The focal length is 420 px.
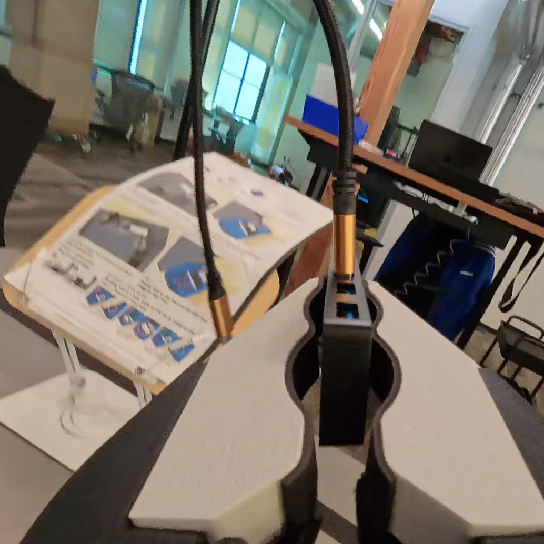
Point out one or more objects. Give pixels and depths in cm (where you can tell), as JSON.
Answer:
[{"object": "black braided cable", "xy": [338, 54]}, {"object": "black USB hub", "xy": [343, 367], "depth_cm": 9.3}, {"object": "orange collar", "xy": [344, 244], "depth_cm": 12.2}, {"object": "sheet holder", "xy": [162, 258], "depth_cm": 64.7}]

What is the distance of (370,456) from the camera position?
0.233ft

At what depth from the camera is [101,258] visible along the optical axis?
0.656m

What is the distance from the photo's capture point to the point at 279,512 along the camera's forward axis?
6.6 cm

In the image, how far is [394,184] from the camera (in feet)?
6.221

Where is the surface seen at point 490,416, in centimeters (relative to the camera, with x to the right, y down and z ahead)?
(4.2, 2.8, 7.3)

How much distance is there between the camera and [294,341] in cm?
10.1

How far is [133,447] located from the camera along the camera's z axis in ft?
0.250

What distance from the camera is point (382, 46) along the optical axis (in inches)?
106.95

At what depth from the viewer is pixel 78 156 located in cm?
509.9
